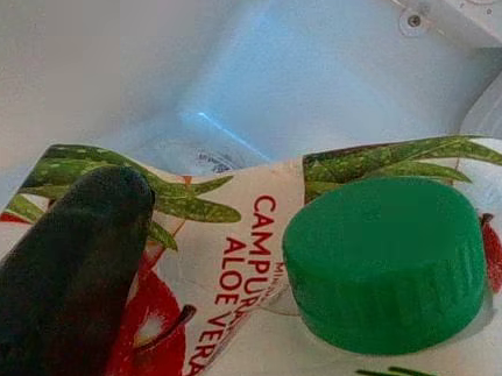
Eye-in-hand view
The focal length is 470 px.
1. After a vertical flip of this frame, where would the green screw cap at (387,264) appear: left or right?
right
2. If this picture were rotated 90 degrees counterclockwise, which of the green screw cap at (387,264) or the white juice pouch would be further left?
the green screw cap
3. Passing an item from the spot of the green screw cap at (387,264) to the spot of the white juice pouch, which image direction does it move: right or left?
left
